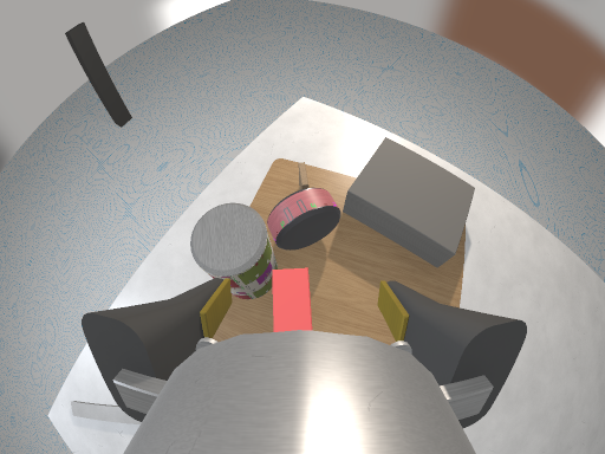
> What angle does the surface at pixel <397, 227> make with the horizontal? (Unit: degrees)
89°
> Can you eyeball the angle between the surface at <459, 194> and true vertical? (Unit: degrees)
90°
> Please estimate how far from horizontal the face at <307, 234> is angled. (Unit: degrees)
90°
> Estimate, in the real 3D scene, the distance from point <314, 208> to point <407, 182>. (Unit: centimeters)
14.3 centimetres
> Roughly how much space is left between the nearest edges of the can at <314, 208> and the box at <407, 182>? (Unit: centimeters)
2.2 centimetres
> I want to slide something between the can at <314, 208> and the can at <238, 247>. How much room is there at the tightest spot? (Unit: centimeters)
0.6 centimetres
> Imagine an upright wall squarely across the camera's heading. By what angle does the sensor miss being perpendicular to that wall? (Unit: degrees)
27°
